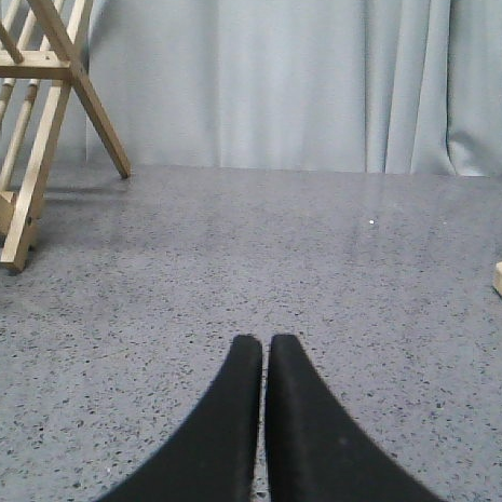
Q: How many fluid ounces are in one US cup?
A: 8 fluid ounces
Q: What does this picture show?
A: A speckled grey surface with part of a slatted wooden rack on the left, a pale curtain-like backdrop behind, a bit of a light-coloured object at the right edge, and dark gripper jaws at the bottom.
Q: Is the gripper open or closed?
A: The gripper looks closed, with only a thin line between its jaws.
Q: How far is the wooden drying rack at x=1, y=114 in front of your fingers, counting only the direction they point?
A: 0.372 meters.
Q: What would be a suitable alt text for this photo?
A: Dark gripper over a speckled grey surface, with a wooden rack at the left.
